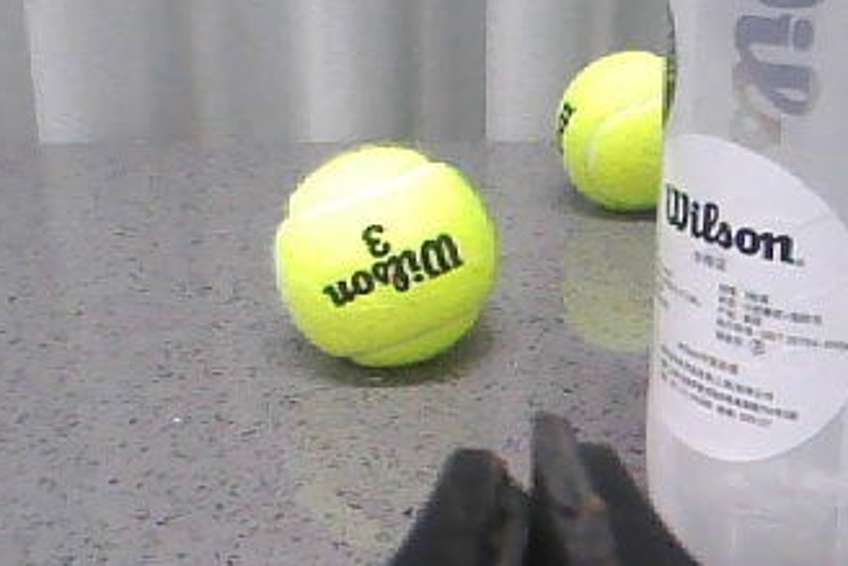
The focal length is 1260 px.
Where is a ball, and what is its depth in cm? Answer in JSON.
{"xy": [386, 246], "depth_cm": 36.4}
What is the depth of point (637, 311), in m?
0.443
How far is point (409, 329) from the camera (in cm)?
37.2
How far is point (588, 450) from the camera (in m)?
0.119
